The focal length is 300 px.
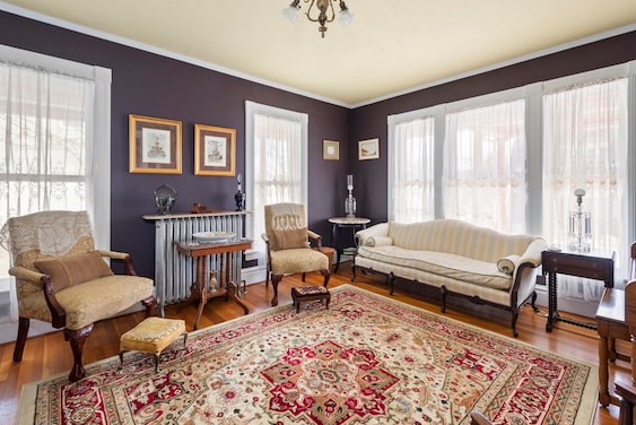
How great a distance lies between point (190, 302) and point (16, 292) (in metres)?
1.45

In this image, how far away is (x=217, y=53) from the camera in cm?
329

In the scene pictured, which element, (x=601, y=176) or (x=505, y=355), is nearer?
(x=505, y=355)

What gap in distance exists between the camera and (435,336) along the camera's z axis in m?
2.65

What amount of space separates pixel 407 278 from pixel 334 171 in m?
2.34

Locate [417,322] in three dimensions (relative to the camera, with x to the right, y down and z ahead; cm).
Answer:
(92, 102, 291)

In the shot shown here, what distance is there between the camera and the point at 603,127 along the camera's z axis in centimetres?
303

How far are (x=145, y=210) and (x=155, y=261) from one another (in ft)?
1.82

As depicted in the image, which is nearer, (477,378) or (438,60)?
(477,378)

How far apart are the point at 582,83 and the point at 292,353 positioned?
3792 mm

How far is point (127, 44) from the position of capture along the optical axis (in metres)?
2.95

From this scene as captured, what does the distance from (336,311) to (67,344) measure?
7.68ft

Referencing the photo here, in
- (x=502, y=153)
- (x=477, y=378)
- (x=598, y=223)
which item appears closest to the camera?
(x=477, y=378)

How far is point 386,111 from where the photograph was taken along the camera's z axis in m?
4.86

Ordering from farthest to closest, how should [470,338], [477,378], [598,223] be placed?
1. [598,223]
2. [470,338]
3. [477,378]

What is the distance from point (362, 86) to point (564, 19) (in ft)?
7.57

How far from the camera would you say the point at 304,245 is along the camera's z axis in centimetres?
388

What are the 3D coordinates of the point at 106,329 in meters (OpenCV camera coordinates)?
(-1.91, 1.05, 2.69)

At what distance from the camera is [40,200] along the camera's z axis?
2.52 meters

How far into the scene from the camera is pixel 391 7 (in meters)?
2.48

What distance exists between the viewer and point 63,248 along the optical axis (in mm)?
2390

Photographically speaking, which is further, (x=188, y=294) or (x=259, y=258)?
(x=259, y=258)

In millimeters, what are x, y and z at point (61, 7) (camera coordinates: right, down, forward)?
(-2144, -1714, 2370)
